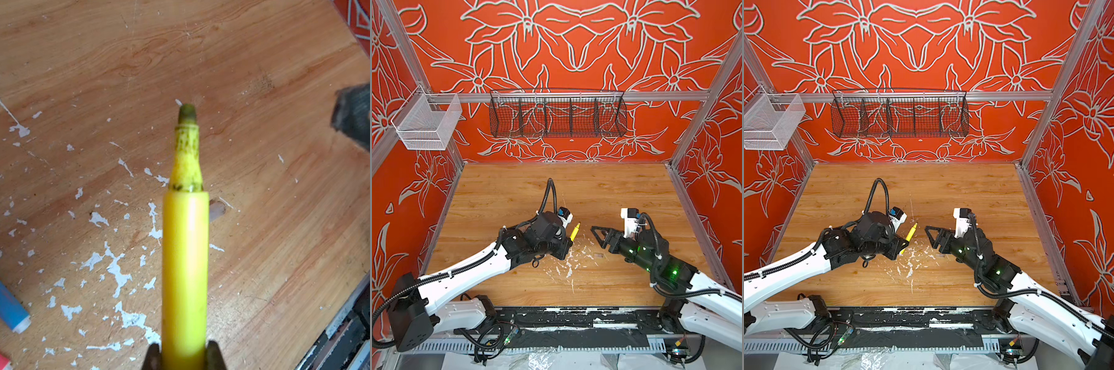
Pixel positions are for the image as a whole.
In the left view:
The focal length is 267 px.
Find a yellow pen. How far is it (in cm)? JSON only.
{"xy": [183, 272], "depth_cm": 8.2}
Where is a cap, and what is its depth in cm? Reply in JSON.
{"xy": [218, 210], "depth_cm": 30.0}
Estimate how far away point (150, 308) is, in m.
0.254
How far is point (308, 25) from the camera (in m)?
0.432
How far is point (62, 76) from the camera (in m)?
0.279
